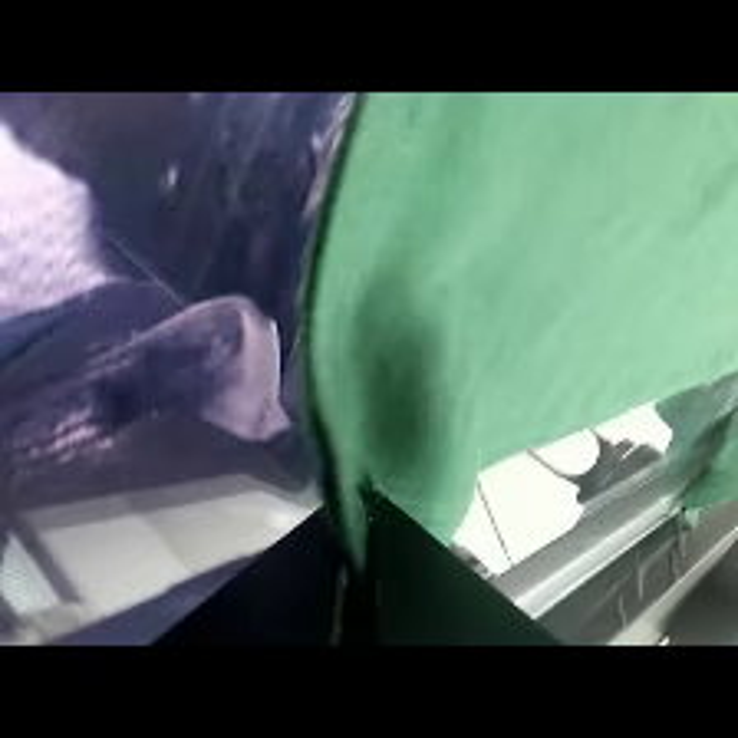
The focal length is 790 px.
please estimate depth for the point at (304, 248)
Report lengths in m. 0.146 m
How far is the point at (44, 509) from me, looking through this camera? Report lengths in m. 0.137 m
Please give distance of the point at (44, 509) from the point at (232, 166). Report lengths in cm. 6.7 cm
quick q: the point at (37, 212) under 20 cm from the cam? yep
